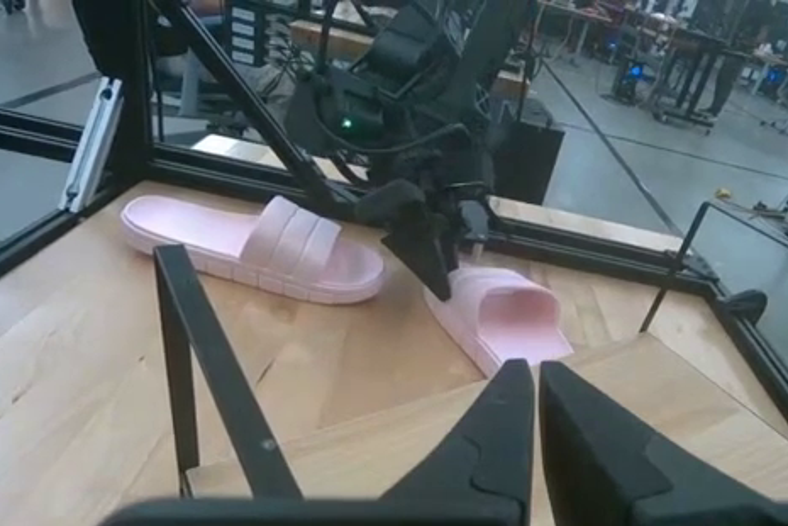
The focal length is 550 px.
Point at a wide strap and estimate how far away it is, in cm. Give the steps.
Location: (290, 243)
Edge pixels: (256, 227), (328, 261)
Apparent size = √((328 - 256)² + (261 - 227)²) = 80 px
Physical size ≈ 6.9 cm
Depth = focal length × physical size / apparent size = 550 × 6.9 / 80 = 47.4 cm
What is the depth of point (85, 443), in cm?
32.7
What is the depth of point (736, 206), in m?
3.687
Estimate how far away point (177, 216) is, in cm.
52.5
